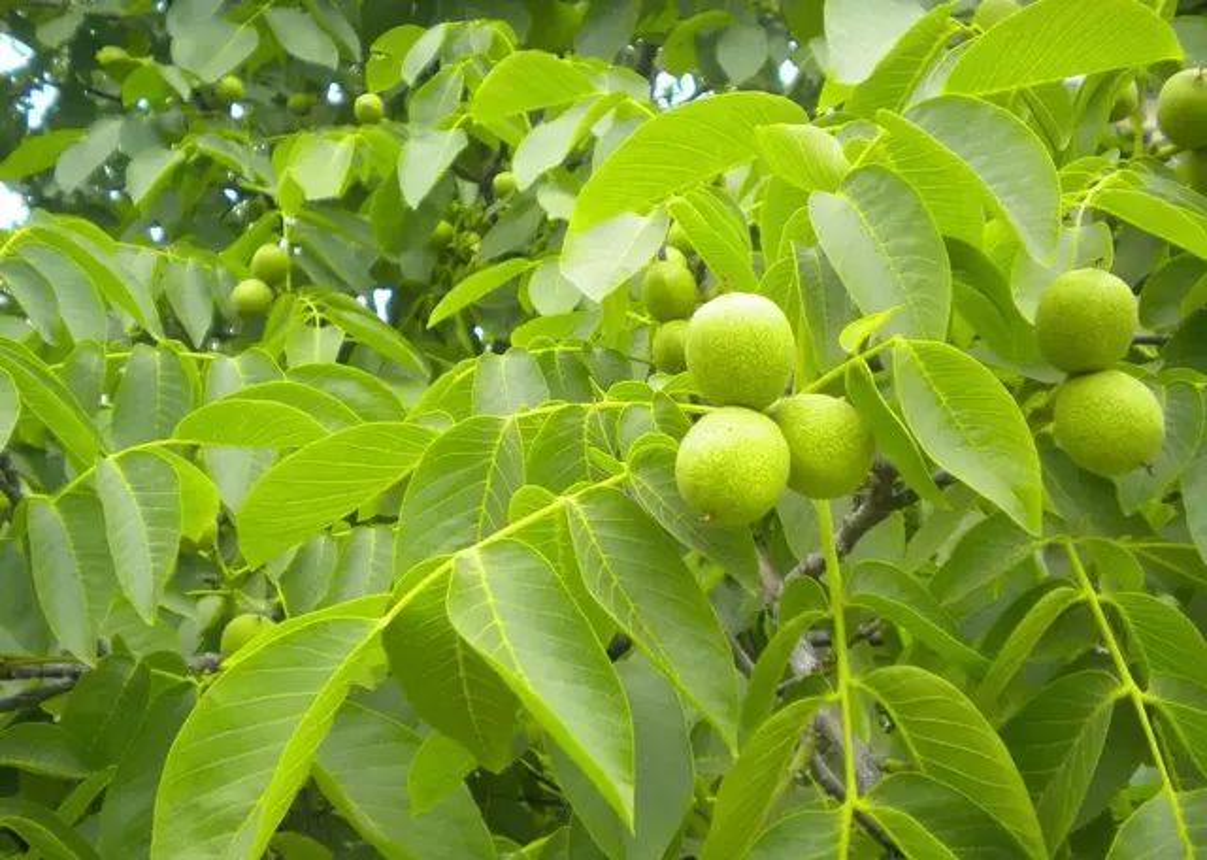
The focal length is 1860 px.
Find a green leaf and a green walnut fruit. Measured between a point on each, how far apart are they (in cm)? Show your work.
Green leaf: at (547, 661), depth: about 65.3 cm
Green walnut fruit: at (732, 466), depth: about 69.6 cm
Gap in the image plane: about 9.6 cm
Depth gap = 69.6 - 65.3 = 4.3 cm
Total distance = sqrt(gap in the image plane^2 + depth gap^2) = sqrt(9.6^2 + 4.3^2) = 10.5 cm
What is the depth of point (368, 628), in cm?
68.8
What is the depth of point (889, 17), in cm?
89.0
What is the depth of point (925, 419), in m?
0.719
